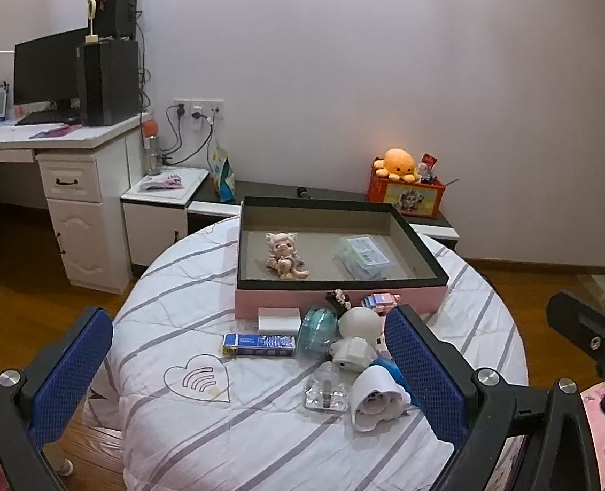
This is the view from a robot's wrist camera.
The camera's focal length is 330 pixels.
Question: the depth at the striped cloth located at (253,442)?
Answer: From where the picture was taken, the striped cloth located at (253,442) is about 0.25 metres away.

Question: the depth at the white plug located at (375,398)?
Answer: From where the picture was taken, the white plug located at (375,398) is about 0.28 metres away.

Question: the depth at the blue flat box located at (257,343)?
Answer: From where the picture was taken, the blue flat box located at (257,343) is about 0.34 metres away.

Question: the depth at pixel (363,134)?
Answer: From where the picture was taken, pixel (363,134) is about 1.48 metres away.

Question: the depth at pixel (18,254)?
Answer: From where the picture was taken, pixel (18,254) is about 1.35 metres away.

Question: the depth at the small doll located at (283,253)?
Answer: From where the picture was taken, the small doll located at (283,253) is about 0.45 metres away.

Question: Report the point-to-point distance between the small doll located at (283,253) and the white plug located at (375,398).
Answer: The vector from the small doll located at (283,253) to the white plug located at (375,398) has a length of 0.24 metres.

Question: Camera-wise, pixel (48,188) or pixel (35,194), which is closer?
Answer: Comparing pixel (48,188) with pixel (35,194), the nearer to the camera is pixel (48,188).

